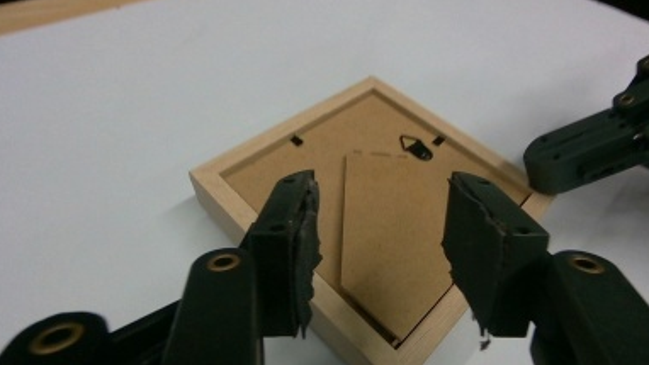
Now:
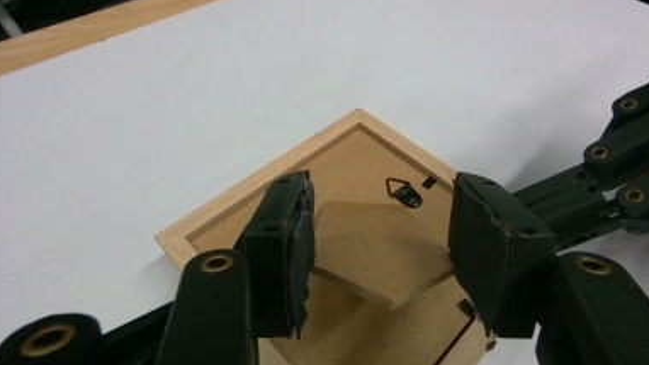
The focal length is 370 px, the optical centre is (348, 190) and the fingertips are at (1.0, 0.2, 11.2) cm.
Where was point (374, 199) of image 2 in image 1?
[389, 152]
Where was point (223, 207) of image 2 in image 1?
[253, 151]
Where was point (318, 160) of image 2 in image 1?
[336, 117]
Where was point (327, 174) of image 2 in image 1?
[345, 129]
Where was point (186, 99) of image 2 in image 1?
[203, 64]
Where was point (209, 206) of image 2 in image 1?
[240, 148]
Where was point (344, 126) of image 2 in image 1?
[359, 90]
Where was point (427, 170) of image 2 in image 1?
[436, 130]
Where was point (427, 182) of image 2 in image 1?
[436, 140]
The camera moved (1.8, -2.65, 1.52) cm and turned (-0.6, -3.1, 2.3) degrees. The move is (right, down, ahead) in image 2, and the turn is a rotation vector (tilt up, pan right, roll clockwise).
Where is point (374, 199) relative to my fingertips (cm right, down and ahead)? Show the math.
In image 1: (389, 152)
Lens distortion: small
Corrected for the turn = (389, 152) rotated by (0.6, 3.1, -2.3) degrees = (408, 146)
Disparity in y = 146 - 199 = -53 px
Pixels from centre = 146 - 190 = -44 px
Depth = (focal length · move down - pixels from centre · move ahead) / disparity = (370 · (-2.65) - (-44) · 1.52) / (-53) = (-980.5 - (-66.88)) / (-53) = -913.62 / (-53) = 17.2 cm
Right of the camera = (x - centre x) · depth / focal length = (374 - 348) · 17.2 / 370 = 1.2 cm
Down from the camera = (y - centre y) · depth / focal length = (199 - 190) · 17.2 / 370 = 0.4 cm
Offset = (right, down, depth) - fingertips = (1.2, 0.4, 17.2) - (1.0, 0.2, 11.2) = (0.2, 0.2, 6.0) cm
Between the fingers? no
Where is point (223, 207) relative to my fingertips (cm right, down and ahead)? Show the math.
In image 1: (253, 151)
Lens distortion: small
Corrected for the turn = (253, 151) rotated by (0.6, 3.1, -2.3) degrees = (272, 151)
Disparity in y = 151 - 207 = -56 px
Pixels from centre = 151 - 190 = -39 px
Depth = (focal length · move down - pixels from centre · move ahead) / disparity = (370 · (-2.65) - (-39) · 1.52) / (-56) = (-980.5 - (-59.28)) / (-56) = -921.22 / (-56) = 16.5 cm
Right of the camera = (x - centre x) · depth / focal length = (223 - 348) · 16.5 / 370 = -5.6 cm
Down from the camera = (y - centre y) · depth / focal length = (207 - 190) · 16.5 / 370 = 0.8 cm
Offset = (right, down, depth) - fingertips = (-5.6, 0.8, 16.5) - (1.0, 0.2, 11.2) = (-6.6, 0.6, 5.3) cm
Between the fingers? no
